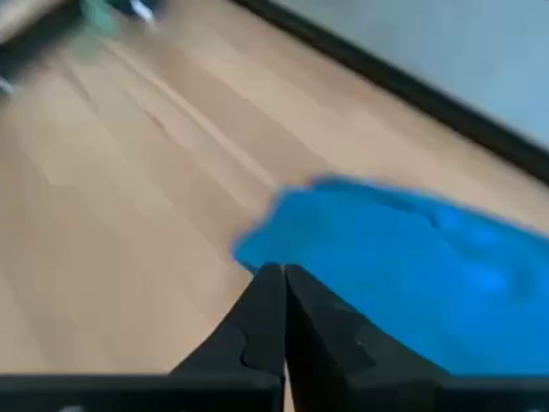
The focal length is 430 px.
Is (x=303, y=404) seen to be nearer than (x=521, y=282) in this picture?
Yes

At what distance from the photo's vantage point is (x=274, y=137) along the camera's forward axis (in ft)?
1.511

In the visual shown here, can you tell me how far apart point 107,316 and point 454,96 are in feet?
1.292

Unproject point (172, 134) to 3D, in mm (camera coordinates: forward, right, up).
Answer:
(496, -118, 82)

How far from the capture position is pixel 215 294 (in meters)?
0.392

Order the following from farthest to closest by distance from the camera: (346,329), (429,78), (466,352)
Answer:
(429,78)
(466,352)
(346,329)

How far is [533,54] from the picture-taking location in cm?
43.8

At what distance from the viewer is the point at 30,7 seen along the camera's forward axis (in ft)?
2.152

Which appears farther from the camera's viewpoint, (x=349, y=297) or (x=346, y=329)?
(x=349, y=297)

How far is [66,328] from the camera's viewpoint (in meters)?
0.410

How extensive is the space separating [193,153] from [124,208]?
95 millimetres

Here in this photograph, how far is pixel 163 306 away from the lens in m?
0.398

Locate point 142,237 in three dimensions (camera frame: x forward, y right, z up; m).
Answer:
(0.439, -0.136, -0.032)

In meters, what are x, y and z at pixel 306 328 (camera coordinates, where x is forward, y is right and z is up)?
(0.085, 0.006, -0.024)

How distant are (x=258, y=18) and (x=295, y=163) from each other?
23.1 cm

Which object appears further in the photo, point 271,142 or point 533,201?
point 271,142

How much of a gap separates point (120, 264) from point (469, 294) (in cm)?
31.7

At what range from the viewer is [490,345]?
0.318 metres

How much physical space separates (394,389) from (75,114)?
1.934ft

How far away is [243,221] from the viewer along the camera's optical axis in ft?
1.383

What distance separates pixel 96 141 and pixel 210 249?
0.223 m

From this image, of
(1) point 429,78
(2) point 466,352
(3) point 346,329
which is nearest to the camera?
(3) point 346,329

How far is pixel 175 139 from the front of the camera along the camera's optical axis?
49.1 cm
